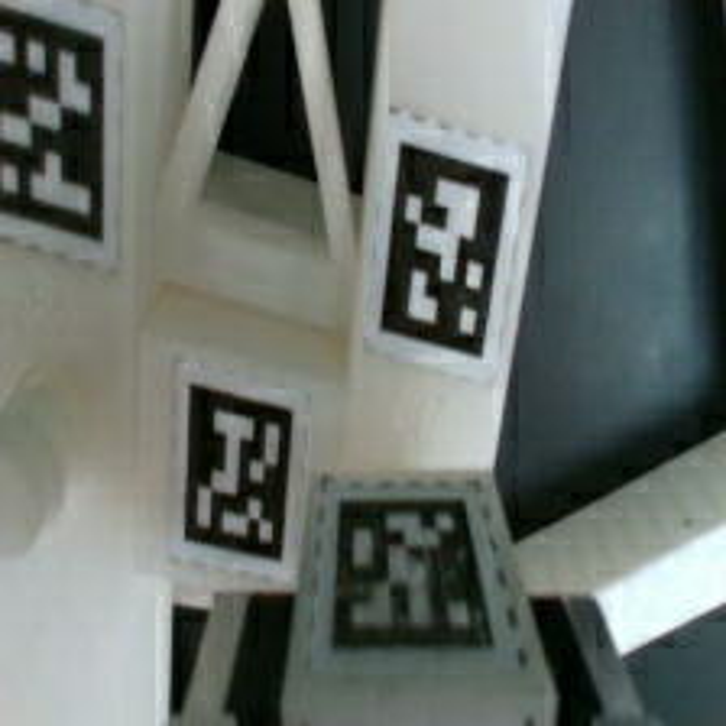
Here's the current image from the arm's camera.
[request] depth from camera for pixel (264,303)
(Unit: meters) No need to be exact.
[reply] 0.11 meters
[request] From the camera's point of view, how much farther is pixel (286,413) than pixel (354,601) (meters)? No need to be exact.
[reply] 0.04 meters
[request] Need the closer of pixel (377,231) and pixel (695,390) to the camera.
[reply] pixel (377,231)
[request] How far back from the lens is pixel (338,85) (meters)? No need to be exact.
[reply] 0.18 meters
[request] Tell me how far into the scene pixel (691,186) sits, measured from the camera. (Unit: meters) No need to be exact.
[reply] 0.19 meters
